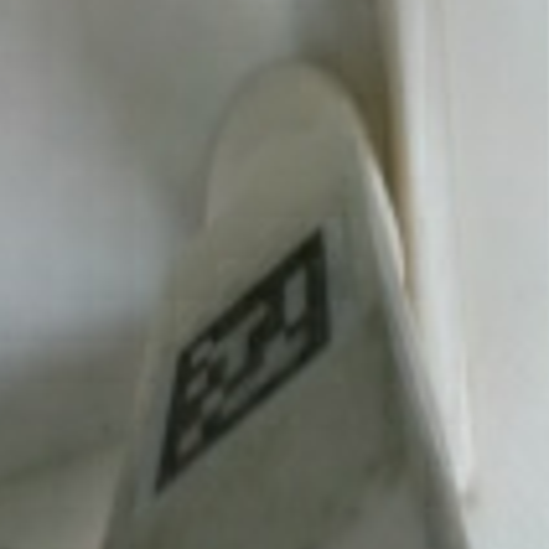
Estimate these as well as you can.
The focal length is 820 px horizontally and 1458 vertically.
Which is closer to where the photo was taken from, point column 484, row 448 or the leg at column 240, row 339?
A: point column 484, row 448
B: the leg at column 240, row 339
B
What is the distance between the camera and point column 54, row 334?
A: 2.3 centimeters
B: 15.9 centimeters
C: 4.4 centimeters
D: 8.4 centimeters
B
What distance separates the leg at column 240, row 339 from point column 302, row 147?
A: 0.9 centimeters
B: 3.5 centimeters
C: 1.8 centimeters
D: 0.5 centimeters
B
